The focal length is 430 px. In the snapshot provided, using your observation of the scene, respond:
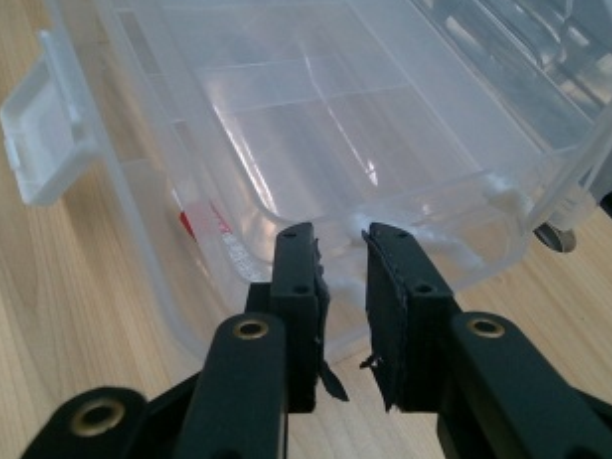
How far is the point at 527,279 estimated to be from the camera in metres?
0.343

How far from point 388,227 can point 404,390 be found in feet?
0.158

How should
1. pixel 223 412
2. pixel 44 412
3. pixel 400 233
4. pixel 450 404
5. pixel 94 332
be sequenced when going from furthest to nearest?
pixel 94 332 > pixel 44 412 > pixel 400 233 > pixel 450 404 > pixel 223 412

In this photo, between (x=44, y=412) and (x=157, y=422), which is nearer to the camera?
(x=157, y=422)

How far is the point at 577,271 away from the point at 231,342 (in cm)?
38.4

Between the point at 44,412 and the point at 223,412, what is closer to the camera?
the point at 223,412

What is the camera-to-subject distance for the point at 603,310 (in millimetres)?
347

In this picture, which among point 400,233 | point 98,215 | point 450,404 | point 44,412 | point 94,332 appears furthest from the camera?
point 98,215

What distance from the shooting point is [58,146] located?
196mm

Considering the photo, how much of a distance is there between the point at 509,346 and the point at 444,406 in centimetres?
1.9

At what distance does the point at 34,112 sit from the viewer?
218 millimetres

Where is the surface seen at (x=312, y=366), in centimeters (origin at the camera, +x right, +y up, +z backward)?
(0.1, -2.5, -7.9)

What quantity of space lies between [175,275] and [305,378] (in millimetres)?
199

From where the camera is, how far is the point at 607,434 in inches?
1.93

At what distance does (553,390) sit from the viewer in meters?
0.056

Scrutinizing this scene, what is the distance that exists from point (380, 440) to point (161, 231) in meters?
0.180

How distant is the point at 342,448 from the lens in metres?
0.234

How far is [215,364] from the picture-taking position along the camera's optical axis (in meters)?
0.063

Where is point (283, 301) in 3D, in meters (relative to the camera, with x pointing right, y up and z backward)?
(-0.004, -0.013, -0.078)

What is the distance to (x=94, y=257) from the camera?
0.824ft

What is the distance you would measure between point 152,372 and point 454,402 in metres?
0.192

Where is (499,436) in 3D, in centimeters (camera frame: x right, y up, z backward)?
(2.4, -2.6, -5.3)

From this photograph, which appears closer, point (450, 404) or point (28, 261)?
point (450, 404)
